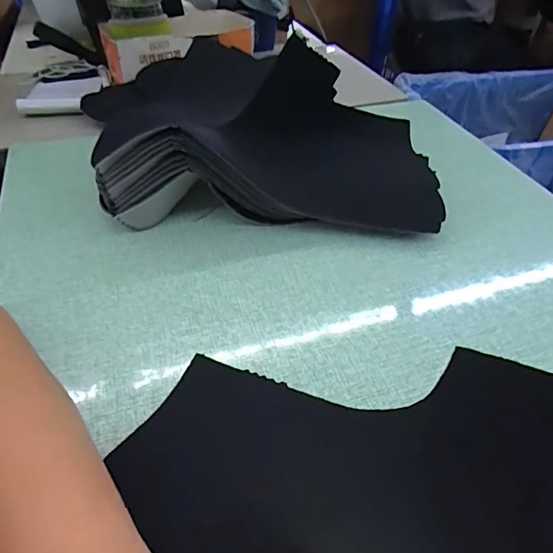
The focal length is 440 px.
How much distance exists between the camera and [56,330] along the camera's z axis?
30.4cm

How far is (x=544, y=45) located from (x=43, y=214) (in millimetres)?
2068

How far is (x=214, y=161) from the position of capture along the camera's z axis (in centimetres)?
35.9

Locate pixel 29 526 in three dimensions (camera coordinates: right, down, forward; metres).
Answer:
(-0.092, 0.093, 0.165)

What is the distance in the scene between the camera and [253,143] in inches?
16.31

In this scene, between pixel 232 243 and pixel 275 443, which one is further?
pixel 232 243

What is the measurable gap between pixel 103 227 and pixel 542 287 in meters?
0.364

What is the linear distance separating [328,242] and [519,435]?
0.219 metres

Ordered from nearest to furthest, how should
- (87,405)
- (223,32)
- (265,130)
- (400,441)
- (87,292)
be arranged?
(400,441)
(87,405)
(87,292)
(265,130)
(223,32)

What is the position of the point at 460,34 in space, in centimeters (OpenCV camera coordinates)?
(52.8, -69.5, 127.3)

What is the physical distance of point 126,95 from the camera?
565 millimetres

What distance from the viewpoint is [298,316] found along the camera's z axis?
321 mm

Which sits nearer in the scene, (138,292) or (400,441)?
(400,441)

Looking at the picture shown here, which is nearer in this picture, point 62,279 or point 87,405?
point 87,405

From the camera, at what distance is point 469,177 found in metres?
0.454

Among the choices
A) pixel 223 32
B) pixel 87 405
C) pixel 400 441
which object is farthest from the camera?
pixel 223 32

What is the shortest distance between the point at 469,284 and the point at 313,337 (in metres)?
0.138

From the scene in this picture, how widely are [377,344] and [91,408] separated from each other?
0.614 feet

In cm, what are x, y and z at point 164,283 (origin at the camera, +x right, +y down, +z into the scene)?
(-8.6, 0.6, 34.2)

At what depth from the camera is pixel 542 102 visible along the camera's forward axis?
123.2cm

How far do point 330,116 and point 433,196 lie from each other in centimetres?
12.5

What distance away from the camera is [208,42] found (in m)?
0.579

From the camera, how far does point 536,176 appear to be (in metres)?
0.914
